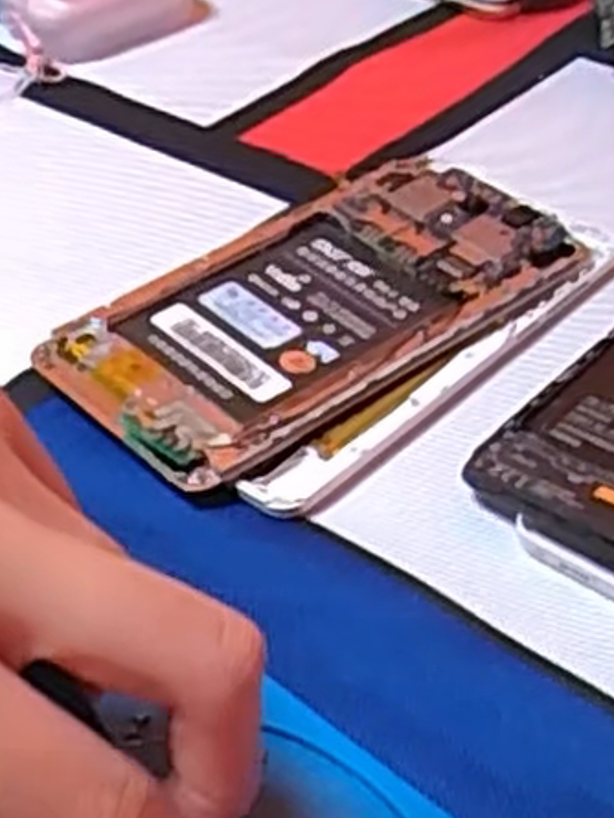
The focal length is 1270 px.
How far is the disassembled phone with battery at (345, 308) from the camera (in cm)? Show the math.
Edge pixels: (103, 430), (538, 209)
Real span ~ 13.1 cm
Span in the image = sqrt((538 - 103)**2 + (430 - 209)**2) = 488 px
Distance from the camera = focal length * real span / span in the image = 1270 * 13.1 / 488 = 34.1 cm
